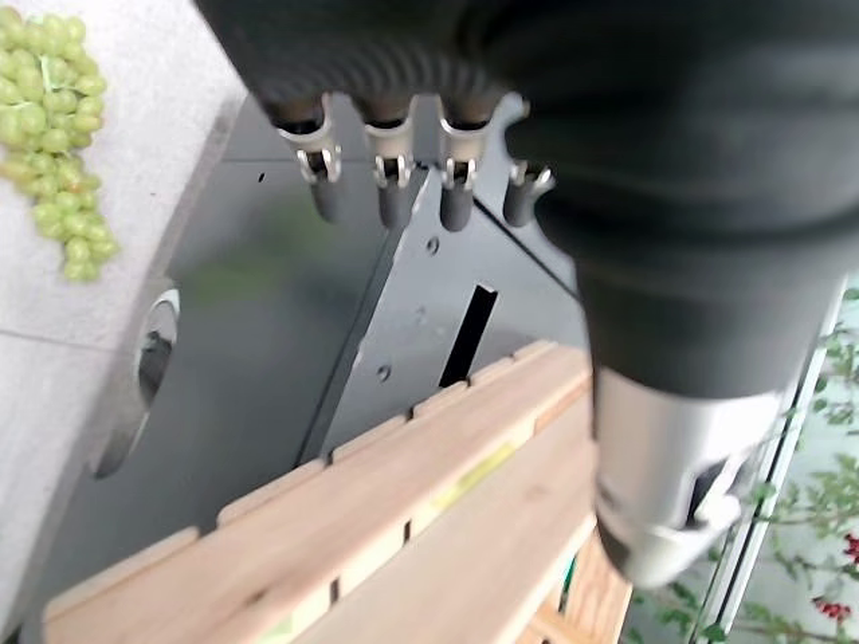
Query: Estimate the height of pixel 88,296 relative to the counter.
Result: It's 0.0 in up.
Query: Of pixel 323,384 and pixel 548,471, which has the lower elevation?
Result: Pixel 323,384 is lower.
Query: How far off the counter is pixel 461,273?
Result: It's 18.0 in up.
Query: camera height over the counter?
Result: The camera is at 25.0 in.
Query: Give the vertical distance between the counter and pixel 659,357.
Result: Its height is 24.6 in.
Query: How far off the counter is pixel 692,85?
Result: Its height is 24.6 in.
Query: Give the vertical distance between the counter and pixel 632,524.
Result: Its height is 24.5 in.
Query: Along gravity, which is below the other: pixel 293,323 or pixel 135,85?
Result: It's pixel 135,85.
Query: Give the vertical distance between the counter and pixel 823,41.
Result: Its height is 25.1 in.
